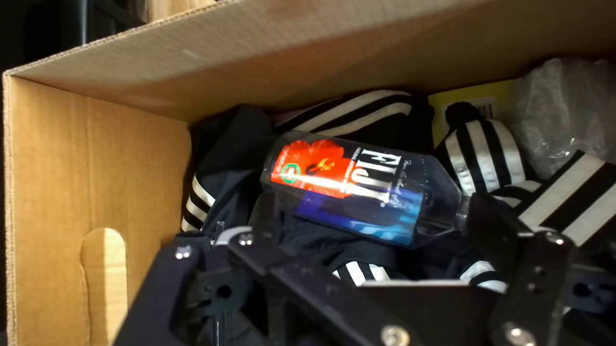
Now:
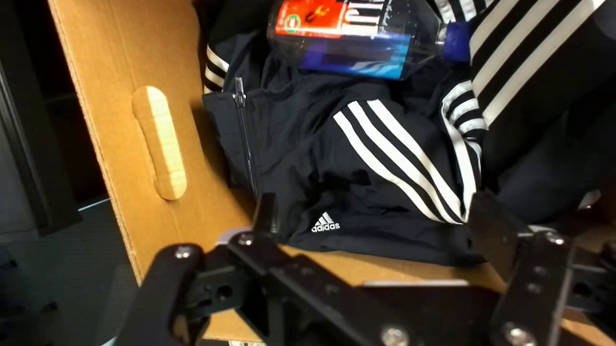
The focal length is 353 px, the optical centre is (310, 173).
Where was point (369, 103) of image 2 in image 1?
[372, 268]
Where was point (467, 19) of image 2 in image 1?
[489, 188]
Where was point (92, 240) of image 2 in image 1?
hidden
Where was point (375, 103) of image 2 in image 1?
[378, 270]
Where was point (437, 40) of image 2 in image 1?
[458, 213]
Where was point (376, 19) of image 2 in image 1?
[388, 185]
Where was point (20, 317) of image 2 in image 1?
out of view
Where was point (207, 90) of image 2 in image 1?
[185, 223]
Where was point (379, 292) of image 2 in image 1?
on the gripper
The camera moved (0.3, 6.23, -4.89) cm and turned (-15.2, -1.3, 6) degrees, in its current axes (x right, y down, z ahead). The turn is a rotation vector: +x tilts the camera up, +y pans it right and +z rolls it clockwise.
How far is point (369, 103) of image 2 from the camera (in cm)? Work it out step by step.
In image 1: (372, 268)
Lens distortion: small
With the camera's turn undone = (372, 268) rotated by (15.2, 1.3, -6) degrees = (383, 165)
Shift in y = 165 - 103 = 62 px
Pixels from centre = 165 - 173 = -8 px
Depth = (focal length * move down - pixels from centre * move ahead) / shift = (353 * 6.23 - (-8) * (-4.89)) / 62 = (2199.19 - 39.12) / 62 = 2160.07 / 62 = 34.8 cm
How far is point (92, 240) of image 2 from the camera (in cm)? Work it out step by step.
In image 1: hidden, so can't triangulate
Depth ~ 199.2 cm
